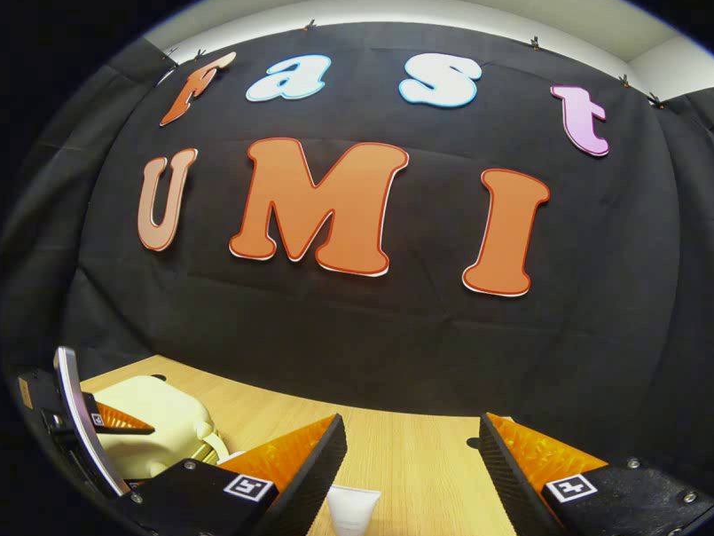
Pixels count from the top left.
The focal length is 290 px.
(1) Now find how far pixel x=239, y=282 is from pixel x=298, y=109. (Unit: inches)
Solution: approximately 20.2 inches
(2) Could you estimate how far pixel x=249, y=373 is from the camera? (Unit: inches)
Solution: approximately 26.8 inches
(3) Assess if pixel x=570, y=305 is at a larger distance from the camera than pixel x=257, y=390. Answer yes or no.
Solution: no
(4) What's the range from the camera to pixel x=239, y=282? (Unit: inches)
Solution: approximately 25.8 inches
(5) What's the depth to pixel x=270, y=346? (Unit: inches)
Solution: approximately 25.9 inches
